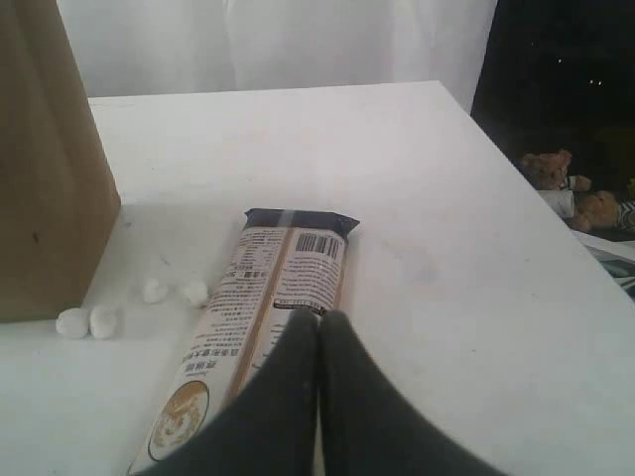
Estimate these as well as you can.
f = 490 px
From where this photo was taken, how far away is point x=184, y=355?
about 321 mm
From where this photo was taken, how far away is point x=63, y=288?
about 343 mm
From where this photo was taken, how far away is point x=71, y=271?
about 349 mm
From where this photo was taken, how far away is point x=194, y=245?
about 418 mm
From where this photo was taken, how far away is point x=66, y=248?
about 344 mm
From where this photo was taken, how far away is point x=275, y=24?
about 714 mm
